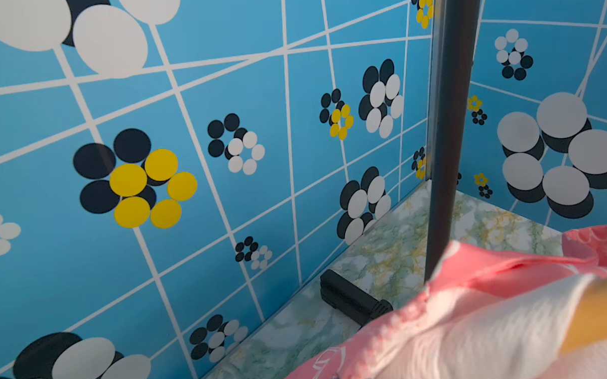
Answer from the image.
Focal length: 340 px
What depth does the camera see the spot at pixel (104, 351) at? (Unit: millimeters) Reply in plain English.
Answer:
The photo places the spot at pixel (104, 351) at a depth of 426 millimetres.
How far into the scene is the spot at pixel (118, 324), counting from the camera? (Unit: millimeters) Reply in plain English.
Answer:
The estimated depth of the spot at pixel (118, 324) from the camera is 427 millimetres.
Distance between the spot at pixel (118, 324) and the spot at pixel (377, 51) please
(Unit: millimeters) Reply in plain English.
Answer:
A straight line from the spot at pixel (118, 324) to the spot at pixel (377, 51) would be 521 millimetres long.
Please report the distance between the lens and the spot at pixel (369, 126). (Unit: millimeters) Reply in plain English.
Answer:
The depth of the spot at pixel (369, 126) is 609 millimetres.
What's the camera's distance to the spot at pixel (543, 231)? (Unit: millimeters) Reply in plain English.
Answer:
The estimated depth of the spot at pixel (543, 231) from the camera is 577 millimetres.
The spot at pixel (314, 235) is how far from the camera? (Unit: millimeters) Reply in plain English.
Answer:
The spot at pixel (314, 235) sits 604 millimetres from the camera.
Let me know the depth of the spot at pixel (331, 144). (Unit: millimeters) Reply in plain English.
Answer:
The spot at pixel (331, 144) lies at roughly 564 millimetres from the camera.
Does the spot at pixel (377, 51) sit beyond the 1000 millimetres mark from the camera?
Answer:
no
